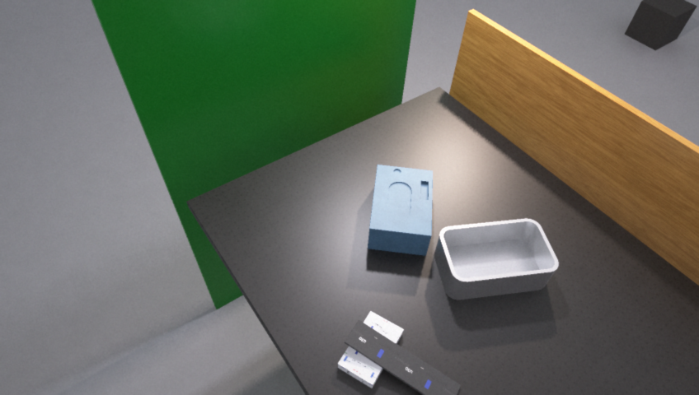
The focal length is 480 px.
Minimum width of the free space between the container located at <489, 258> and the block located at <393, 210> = 2 centimeters
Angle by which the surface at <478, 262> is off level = 0°
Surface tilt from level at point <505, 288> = 90°
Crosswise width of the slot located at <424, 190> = 2 centimeters
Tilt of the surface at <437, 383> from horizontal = 8°
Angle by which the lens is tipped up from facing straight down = 40°
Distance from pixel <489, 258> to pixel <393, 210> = 25 centimeters
